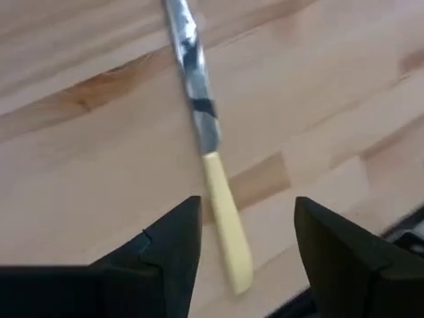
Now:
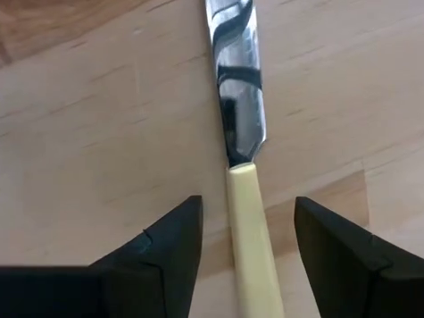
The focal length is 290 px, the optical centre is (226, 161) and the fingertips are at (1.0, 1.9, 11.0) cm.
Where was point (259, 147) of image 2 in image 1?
[218, 142]
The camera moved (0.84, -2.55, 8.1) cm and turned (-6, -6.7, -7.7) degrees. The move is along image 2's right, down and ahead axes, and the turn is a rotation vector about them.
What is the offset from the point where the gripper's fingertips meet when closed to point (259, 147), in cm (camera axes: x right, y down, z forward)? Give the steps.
Same point in image 1: (218, 142)
Lens distortion: small
Corrected for the turn = (218, 142) rotated by (6, 6.7, 7.7) degrees = (257, 112)
Shift in y = 112 - 147 = -35 px
Pixels from centre = 112 - 161 = -49 px
Depth = (focal length * move down - pixels from centre * move ahead) / shift = (290 * (-2.55) - (-49) * 8.1) / (-35) = (-739.5 - (-396.9)) / (-35) = -342.6 / (-35) = 9.8 cm
Right of the camera = (x - centre x) * depth / focal length = (259 - 226) * 9.8 / 290 = 1.1 cm
Down from the camera = (y - centre y) * depth / focal length = (147 - 161) * 9.8 / 290 = -0.5 cm
Offset = (right, down, depth) - fingertips = (1.1, -0.5, 9.8) - (1.0, 1.9, 11.0) = (0.1, -2.4, -1.2) cm
Is that point where the fingertips would close? no
